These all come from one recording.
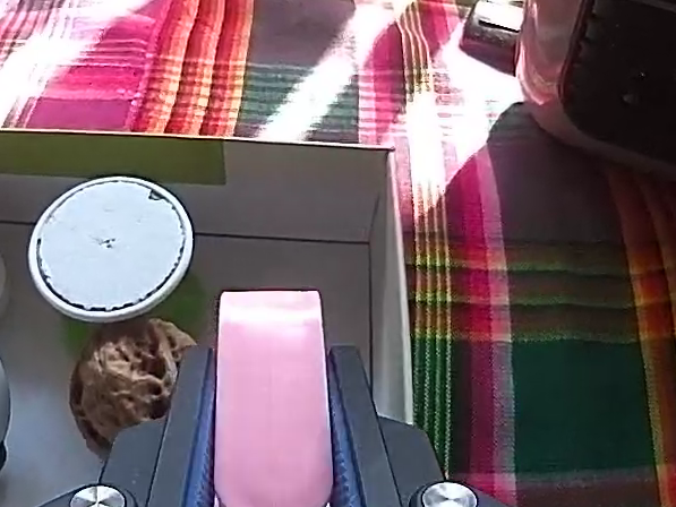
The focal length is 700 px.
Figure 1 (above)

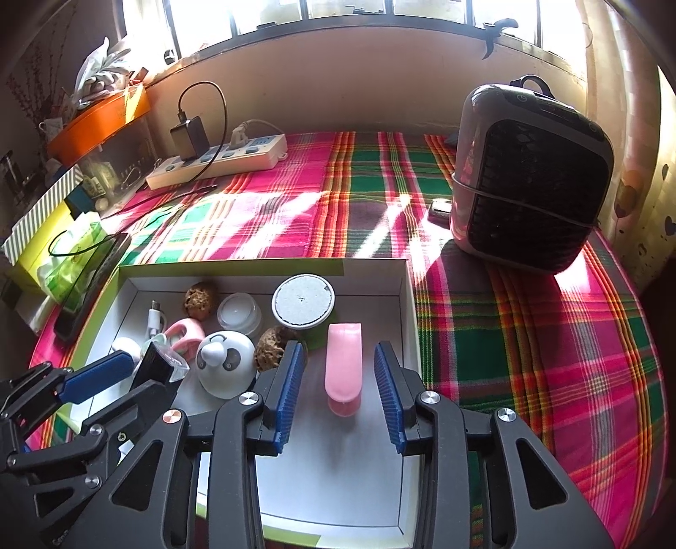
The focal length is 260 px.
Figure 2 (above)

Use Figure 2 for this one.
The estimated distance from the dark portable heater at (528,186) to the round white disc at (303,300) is 15.0 cm.
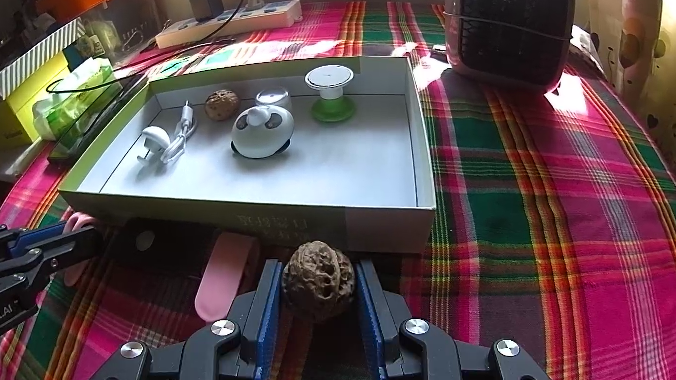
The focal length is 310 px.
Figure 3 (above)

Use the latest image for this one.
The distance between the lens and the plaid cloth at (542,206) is 14.7 cm.
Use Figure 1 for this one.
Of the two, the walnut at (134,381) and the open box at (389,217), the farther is the open box.
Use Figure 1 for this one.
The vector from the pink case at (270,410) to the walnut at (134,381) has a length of 3.3 cm.
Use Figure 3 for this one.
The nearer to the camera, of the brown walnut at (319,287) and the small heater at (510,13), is the brown walnut.
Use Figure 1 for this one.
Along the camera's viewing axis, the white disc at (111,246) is 13.6 cm out.
